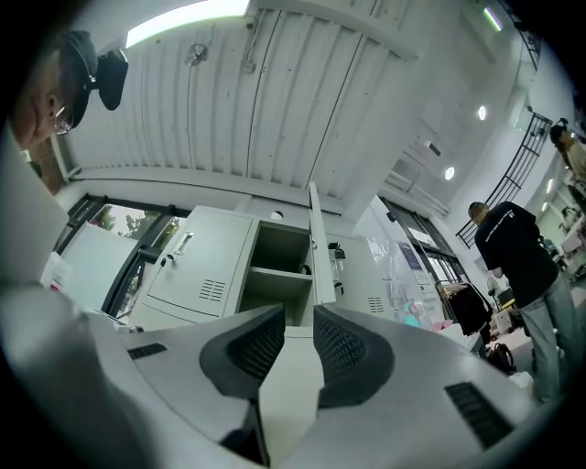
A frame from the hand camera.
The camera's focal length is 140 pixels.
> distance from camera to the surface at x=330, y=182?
roughly 1.65 m
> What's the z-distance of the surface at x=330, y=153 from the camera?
roughly 1.39 m
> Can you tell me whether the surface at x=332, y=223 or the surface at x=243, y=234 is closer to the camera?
the surface at x=243, y=234
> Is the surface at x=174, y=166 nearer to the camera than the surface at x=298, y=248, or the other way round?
the surface at x=298, y=248
